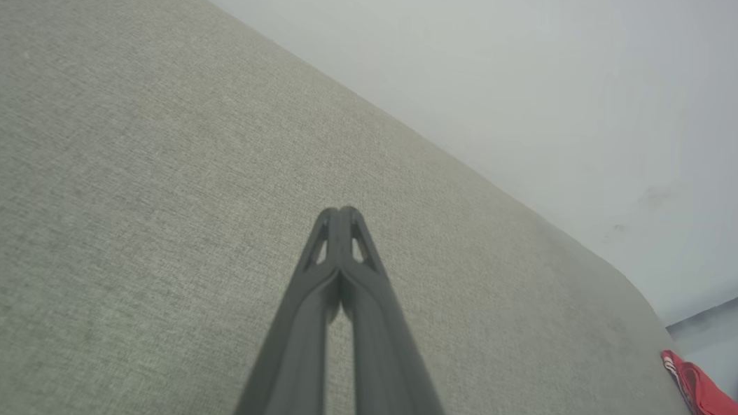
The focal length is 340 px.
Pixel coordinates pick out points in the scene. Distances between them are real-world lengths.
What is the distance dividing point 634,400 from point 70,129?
52.4cm

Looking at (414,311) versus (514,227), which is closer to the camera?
(414,311)

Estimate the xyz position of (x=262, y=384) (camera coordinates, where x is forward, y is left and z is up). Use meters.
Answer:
(0.057, 0.018, -0.029)

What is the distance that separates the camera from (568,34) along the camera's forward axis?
1.840ft

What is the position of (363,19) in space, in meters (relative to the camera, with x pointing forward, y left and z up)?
(0.557, 0.010, 0.315)

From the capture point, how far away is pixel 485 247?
0.36 meters

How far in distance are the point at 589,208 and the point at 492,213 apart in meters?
0.50

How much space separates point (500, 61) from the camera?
59.4 centimetres

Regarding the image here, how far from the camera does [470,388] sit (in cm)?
23.7

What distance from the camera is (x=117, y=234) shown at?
163 millimetres

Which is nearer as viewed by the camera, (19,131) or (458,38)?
(19,131)

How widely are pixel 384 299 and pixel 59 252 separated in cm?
15.9

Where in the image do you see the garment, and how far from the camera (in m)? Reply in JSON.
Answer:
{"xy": [715, 410], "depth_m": 0.410}

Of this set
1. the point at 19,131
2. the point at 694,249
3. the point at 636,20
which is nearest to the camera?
the point at 19,131

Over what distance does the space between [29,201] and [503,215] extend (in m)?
0.45

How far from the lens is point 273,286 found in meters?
0.20

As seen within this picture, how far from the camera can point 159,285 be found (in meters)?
0.16

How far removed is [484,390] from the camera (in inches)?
9.55
